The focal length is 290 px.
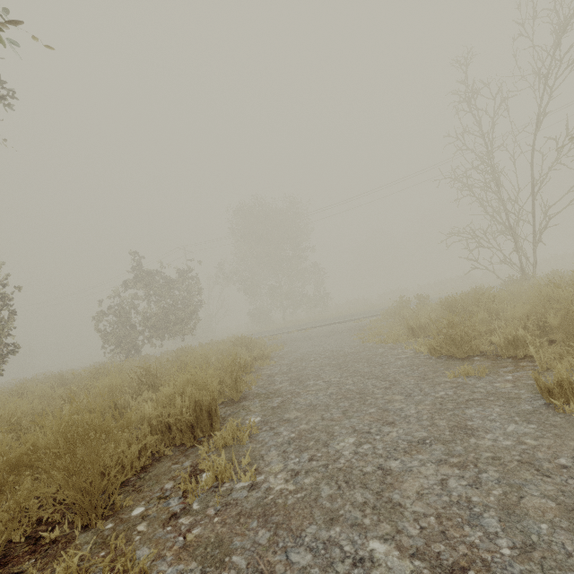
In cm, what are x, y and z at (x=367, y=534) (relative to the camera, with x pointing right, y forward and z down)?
(36, 129, 111)

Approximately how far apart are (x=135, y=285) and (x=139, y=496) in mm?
14971

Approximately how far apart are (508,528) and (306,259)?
27.0 meters

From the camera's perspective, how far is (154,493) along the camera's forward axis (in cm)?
203

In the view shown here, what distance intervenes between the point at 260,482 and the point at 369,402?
4.92ft

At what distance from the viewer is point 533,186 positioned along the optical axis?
356 inches

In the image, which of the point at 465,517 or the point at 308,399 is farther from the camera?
the point at 308,399

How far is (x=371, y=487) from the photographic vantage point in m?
1.61

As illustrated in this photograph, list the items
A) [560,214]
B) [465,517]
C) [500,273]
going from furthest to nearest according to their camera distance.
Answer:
[560,214] → [500,273] → [465,517]

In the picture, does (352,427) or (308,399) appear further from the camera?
(308,399)

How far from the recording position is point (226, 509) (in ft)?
5.50

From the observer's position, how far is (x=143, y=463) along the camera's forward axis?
260 cm

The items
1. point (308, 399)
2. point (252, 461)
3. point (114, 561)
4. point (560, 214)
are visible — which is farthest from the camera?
point (560, 214)

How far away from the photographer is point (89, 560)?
1.50m

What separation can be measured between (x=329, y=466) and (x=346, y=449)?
0.23 meters

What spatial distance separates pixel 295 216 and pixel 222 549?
99.6 ft

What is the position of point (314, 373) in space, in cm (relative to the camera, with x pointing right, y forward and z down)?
(47, 496, 150)

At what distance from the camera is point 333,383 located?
4.04 m

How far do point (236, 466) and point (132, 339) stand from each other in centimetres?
1527

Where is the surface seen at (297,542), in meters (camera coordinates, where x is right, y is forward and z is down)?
(0.05, 1.33, 1.18)

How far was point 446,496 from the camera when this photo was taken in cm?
142

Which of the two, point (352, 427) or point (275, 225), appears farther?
point (275, 225)
